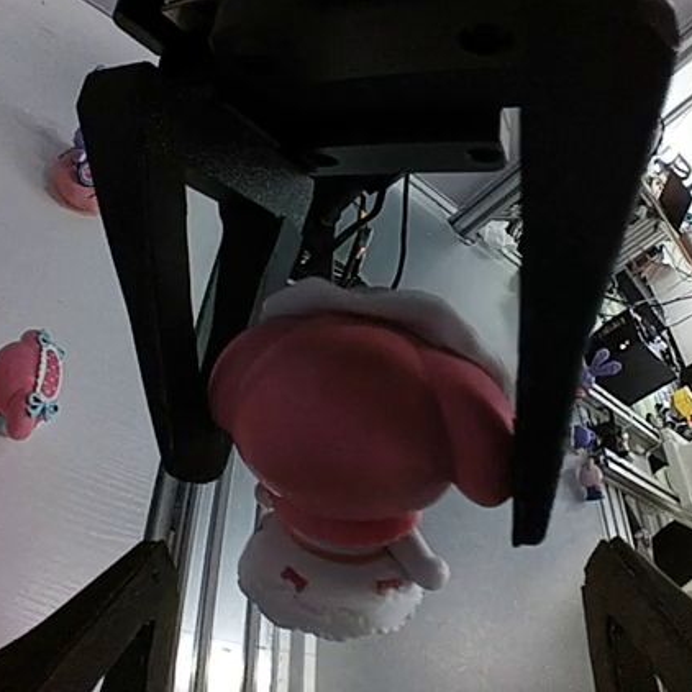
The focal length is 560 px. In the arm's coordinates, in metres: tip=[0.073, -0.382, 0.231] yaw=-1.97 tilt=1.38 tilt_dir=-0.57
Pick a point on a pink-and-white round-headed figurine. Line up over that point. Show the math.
Pink-and-white round-headed figurine: pixel (356, 420)
Spot straight below the gripper: (381, 576)
Offset right in the image ≈ -0.025 m
Offset up in the image ≈ 0.012 m
Image right, in the arm's axes = (cos(yaw), sin(yaw)) = (cos(-1.97), sin(-1.97)) = (-0.389, -0.921)
Image up, in the arm's axes = (-sin(yaw), cos(yaw)) = (0.921, -0.389)
Move = offset right × image right + offset up × image up = -0.025 × (-0.389, -0.921) + 0.012 × (0.921, -0.389) = (0.021, 0.018) m
Goal = tip + move = (0.073, -0.382) + (0.021, 0.018) = (0.094, -0.364) m
Length of the move = √(0.021² + 0.018²) = 0.028 m
Lined up before moving (within 0.02 m)? 0.028 ≥ 0.02, so no
